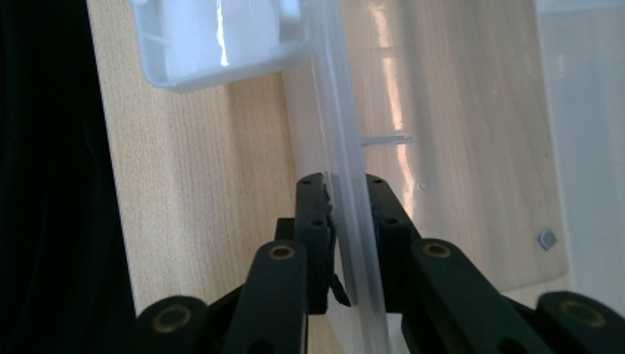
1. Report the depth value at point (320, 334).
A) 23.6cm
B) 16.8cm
B) 16.8cm
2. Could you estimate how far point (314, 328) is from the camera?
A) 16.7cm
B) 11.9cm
A) 16.7cm
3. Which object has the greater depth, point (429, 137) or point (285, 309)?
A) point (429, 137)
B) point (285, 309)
A) point (429, 137)
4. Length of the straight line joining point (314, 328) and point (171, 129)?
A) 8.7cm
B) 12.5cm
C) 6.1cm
B) 12.5cm
